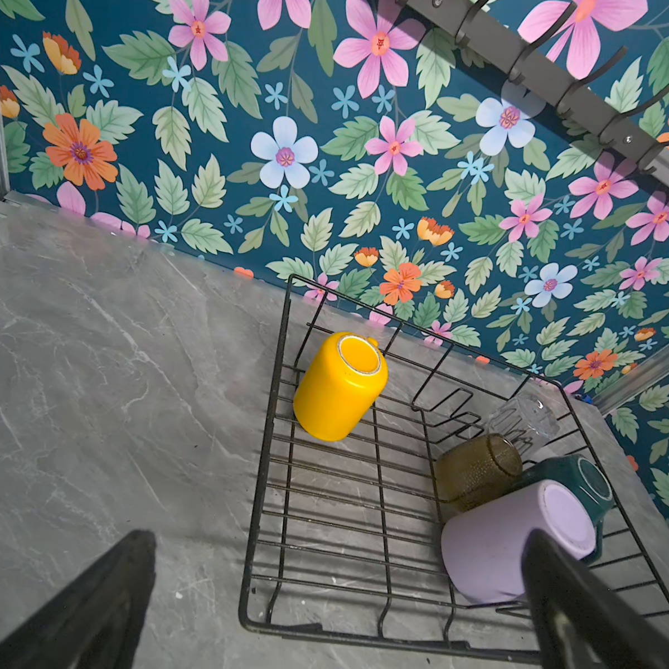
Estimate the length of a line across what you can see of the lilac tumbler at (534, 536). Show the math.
Actual size ≈ 14.5 cm
Edge pixels: (448, 574), (587, 513)
Size in the image = √((587 - 448)² + (574 - 513)²) = 152 px
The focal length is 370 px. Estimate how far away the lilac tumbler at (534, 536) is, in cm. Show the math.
Depth = focal length · actual size / size in the image = 370 · 14.5 / 152 = 35.3 cm
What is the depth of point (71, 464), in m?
0.328
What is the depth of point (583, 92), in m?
0.434
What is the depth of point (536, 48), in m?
0.399
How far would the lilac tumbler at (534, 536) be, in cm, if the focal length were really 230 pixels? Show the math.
Depth = focal length · actual size / size in the image = 230 · 14.5 / 152 = 21.9 cm
